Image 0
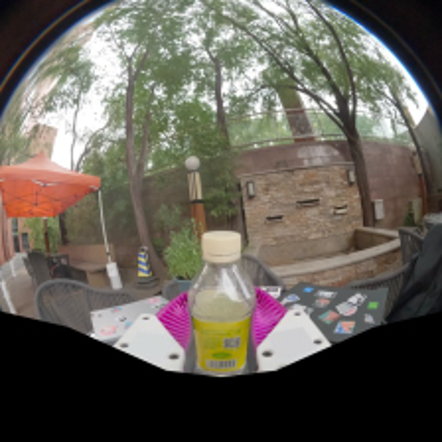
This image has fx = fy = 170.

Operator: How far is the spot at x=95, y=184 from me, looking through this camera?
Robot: I'd estimate 2.67 m.
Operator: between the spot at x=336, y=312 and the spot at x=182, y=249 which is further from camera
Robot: The spot at x=182, y=249 is farther.
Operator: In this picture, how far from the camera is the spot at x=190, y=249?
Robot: About 0.57 m from the camera.
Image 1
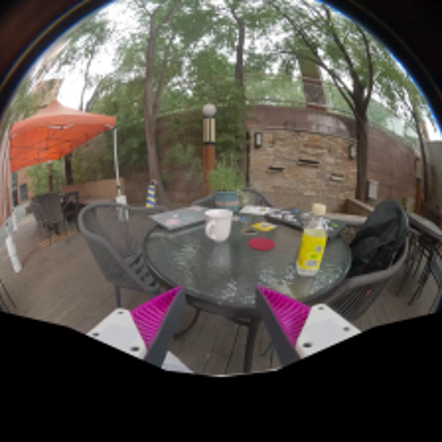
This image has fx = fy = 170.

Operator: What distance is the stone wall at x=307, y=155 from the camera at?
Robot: Looks like 3.14 m.
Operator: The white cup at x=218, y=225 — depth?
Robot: About 0.55 m.
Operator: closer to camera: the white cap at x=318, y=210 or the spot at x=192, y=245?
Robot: It looks like the white cap at x=318, y=210 is nearer.
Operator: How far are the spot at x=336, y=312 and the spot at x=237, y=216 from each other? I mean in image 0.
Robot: Estimated: 2.66 m.
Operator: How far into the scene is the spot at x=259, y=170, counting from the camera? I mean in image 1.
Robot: The camera is 3.38 m from the spot at x=259, y=170.
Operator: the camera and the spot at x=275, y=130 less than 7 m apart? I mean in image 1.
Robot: yes
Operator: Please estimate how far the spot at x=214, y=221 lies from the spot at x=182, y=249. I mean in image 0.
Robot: Best guess: 2.31 m.
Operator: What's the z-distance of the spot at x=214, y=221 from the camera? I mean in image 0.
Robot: It's about 2.87 m away.
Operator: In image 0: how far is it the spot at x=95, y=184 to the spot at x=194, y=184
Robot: Estimated: 2.07 m.
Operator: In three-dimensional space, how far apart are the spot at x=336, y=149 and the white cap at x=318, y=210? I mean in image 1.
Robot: They're about 3.86 m apart.
